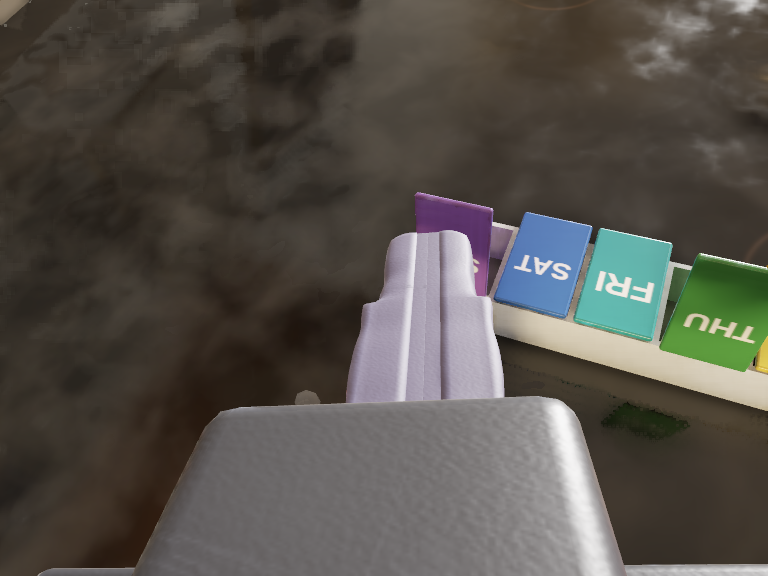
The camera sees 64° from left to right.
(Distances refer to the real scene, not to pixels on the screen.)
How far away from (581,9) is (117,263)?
0.30 metres

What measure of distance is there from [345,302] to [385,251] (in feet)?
0.11

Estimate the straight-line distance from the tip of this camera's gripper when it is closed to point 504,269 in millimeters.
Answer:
78

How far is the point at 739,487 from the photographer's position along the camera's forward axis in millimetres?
208

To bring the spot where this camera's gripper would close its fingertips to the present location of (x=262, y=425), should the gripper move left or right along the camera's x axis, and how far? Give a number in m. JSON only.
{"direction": "left", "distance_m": 0.023}

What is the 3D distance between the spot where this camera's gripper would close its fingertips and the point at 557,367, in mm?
100

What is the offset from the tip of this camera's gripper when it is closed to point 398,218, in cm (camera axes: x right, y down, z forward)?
(-0.6, -2.6, 12.7)

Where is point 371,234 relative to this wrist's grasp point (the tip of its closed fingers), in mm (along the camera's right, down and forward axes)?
(-19, -18, 124)

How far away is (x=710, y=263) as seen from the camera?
0.591 ft

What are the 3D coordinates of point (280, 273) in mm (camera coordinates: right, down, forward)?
(-48, -7, 286)

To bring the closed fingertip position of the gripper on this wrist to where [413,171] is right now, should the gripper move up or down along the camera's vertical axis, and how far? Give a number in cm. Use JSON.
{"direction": "up", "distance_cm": 5.2}

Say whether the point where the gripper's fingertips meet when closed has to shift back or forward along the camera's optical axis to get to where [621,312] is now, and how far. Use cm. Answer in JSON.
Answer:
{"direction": "forward", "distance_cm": 5.3}

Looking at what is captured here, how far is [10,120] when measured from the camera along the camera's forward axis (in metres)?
0.38

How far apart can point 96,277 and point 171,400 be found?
8.6 centimetres

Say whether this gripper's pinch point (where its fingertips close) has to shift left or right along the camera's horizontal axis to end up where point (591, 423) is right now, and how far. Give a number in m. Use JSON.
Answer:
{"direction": "right", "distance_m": 0.064}

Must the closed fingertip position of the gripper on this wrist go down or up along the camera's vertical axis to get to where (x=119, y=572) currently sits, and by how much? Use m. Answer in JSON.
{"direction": "down", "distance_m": 0.038}

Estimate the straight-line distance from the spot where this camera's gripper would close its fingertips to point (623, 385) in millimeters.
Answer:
112

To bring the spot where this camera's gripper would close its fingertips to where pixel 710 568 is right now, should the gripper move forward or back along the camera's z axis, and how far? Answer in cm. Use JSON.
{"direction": "back", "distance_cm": 11.0}

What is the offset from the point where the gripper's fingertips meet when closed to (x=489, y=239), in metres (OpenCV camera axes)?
(0.023, -0.009, 0.042)

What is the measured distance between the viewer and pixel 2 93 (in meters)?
0.40
